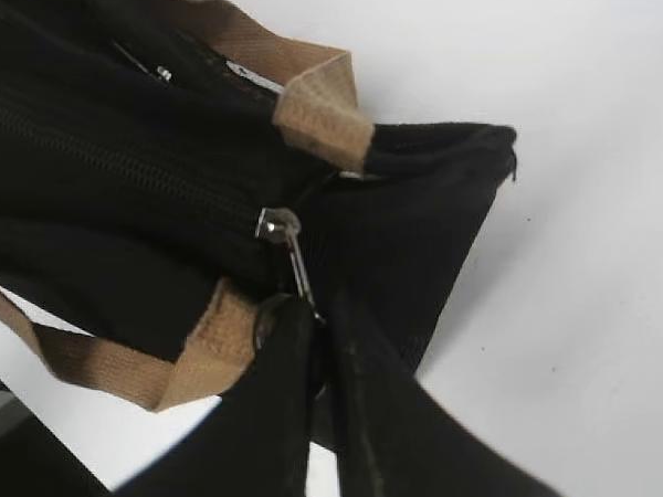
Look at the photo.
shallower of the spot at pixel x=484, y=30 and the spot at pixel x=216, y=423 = the spot at pixel x=216, y=423
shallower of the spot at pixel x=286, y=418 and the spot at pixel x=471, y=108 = the spot at pixel x=286, y=418
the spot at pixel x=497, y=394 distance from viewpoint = 29.2 centimetres
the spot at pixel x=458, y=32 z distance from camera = 30.4 centimetres
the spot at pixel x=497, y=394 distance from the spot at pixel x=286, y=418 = 24.2 centimetres
